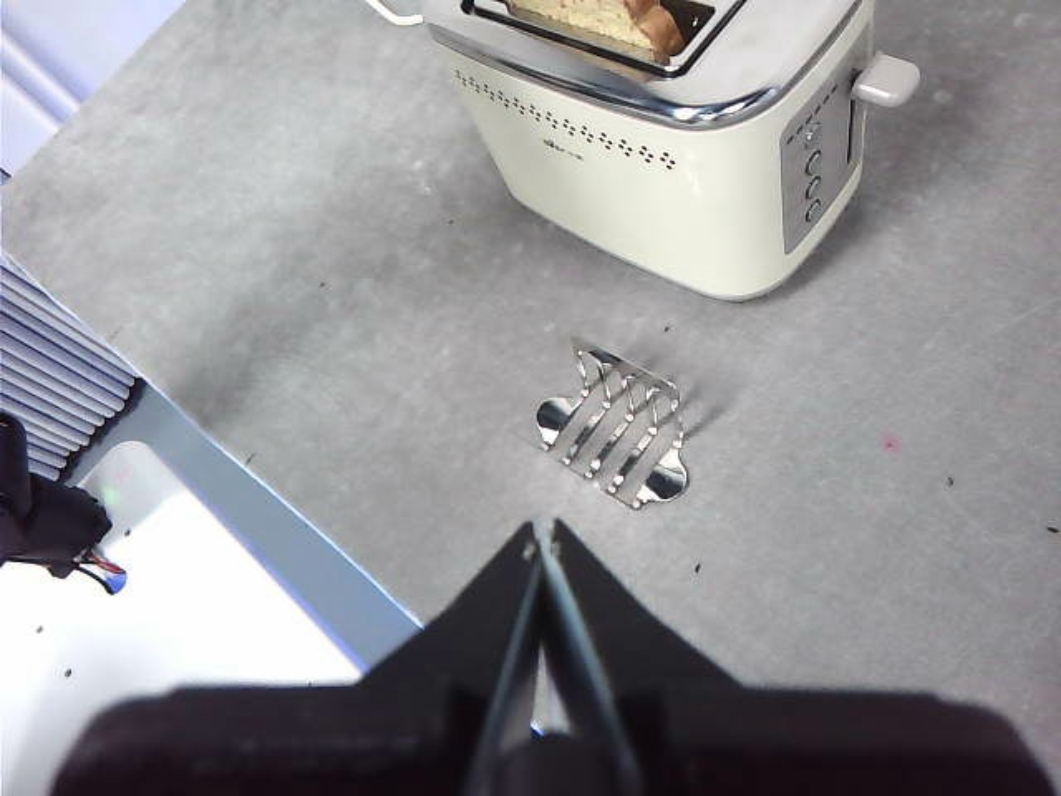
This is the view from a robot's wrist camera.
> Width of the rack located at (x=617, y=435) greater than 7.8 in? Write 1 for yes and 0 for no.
0
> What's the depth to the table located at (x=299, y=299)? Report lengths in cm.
Estimated at 62.7 cm.
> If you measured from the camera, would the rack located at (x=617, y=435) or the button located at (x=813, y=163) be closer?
Should be the button.
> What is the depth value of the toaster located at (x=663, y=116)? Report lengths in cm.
Maybe 36.2 cm.
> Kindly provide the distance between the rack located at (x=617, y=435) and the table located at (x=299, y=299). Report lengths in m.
It comes to 0.307 m.
